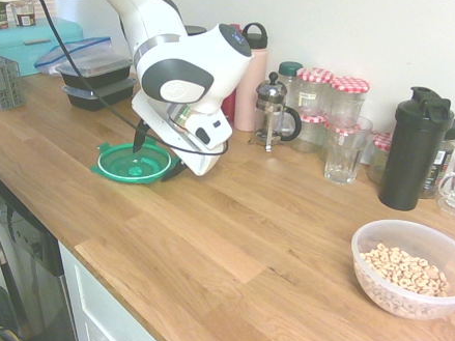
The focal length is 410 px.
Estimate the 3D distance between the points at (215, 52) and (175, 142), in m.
0.215
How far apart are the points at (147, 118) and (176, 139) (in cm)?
7.3
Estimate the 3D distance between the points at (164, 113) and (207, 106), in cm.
10.8
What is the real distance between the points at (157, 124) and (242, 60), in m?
0.226
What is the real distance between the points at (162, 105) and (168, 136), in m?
0.060
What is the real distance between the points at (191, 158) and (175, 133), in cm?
5.4
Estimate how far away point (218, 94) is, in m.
0.653
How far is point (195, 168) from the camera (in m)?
0.758
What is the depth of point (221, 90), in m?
0.647
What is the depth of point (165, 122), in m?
0.754
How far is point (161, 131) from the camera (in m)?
0.769
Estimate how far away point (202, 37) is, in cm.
59.6
